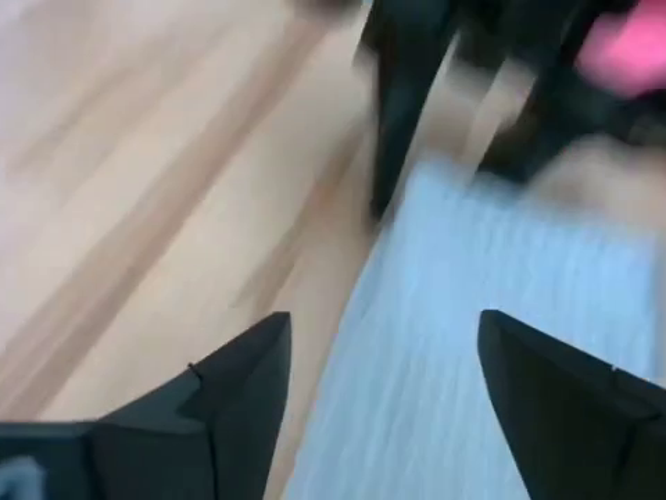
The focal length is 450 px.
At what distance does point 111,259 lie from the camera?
17.2cm

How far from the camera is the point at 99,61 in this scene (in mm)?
222

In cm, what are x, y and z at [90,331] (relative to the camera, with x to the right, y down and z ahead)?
(-8.5, 2.8, 15.7)

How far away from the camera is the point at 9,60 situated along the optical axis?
0.701 ft

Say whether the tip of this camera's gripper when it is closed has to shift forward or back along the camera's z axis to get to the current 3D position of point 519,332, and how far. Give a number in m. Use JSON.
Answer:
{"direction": "back", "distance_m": 0.019}

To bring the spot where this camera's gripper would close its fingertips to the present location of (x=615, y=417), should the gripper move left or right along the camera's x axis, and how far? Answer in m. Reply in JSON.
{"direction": "right", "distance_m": 0.026}

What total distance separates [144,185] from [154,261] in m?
0.037

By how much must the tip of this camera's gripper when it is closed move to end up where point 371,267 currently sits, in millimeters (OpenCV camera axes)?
(3, -12, 77)

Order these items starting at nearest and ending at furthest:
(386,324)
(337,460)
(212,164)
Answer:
(337,460) < (386,324) < (212,164)

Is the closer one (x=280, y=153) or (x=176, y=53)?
(x=280, y=153)

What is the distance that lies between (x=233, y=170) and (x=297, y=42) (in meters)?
0.098

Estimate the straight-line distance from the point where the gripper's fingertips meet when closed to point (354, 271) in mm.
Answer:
76

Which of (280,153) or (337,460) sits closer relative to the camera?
(337,460)

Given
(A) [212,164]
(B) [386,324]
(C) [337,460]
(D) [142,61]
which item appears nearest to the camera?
(C) [337,460]

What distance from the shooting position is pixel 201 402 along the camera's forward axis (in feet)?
0.207

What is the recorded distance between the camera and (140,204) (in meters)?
0.185

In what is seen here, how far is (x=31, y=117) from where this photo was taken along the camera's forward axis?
19.9 centimetres

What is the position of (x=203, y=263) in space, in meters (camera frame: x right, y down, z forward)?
(-0.051, 0.005, 0.177)

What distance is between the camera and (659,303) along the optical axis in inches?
7.78

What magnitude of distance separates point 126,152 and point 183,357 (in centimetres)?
9.7

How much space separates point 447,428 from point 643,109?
0.447ft

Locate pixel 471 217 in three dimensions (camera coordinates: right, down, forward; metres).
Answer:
(0.061, -0.015, 0.199)

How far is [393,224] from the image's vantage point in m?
0.197

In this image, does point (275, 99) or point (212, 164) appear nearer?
point (212, 164)

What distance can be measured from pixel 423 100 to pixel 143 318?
13.1cm

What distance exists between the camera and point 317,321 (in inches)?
6.73

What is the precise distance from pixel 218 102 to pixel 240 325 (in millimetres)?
115
